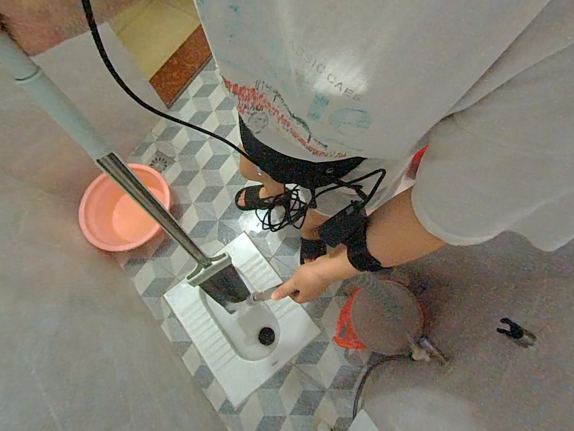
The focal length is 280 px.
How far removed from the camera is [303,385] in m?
1.03

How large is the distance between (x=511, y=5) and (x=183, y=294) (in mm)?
1232

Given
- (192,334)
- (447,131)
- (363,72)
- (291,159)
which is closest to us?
(363,72)

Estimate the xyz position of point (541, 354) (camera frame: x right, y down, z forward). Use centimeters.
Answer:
(44.7, 24.4, 48.3)

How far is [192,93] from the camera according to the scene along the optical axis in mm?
1407

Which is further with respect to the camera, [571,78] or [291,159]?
[291,159]

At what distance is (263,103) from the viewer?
310mm

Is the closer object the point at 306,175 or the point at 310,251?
the point at 306,175

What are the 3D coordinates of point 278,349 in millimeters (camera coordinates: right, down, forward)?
(-32, 524, 1076)

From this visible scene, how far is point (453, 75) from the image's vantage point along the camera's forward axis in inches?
6.18

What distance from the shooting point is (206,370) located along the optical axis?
1.08 meters

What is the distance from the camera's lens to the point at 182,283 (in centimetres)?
116.7

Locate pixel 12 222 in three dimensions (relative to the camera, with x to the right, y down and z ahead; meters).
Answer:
(-0.830, 0.021, 0.833)

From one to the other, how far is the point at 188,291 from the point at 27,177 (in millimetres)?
696

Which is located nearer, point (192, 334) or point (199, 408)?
point (199, 408)

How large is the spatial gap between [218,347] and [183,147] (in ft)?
3.00

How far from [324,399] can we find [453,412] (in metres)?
0.54

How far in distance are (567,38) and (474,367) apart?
68.5 cm

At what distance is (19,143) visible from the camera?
3.002ft

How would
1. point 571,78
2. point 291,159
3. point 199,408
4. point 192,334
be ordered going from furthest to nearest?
1. point 192,334
2. point 199,408
3. point 291,159
4. point 571,78

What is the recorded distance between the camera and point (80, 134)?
349mm

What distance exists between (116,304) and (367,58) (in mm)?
1077

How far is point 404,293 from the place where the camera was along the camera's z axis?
80.6cm
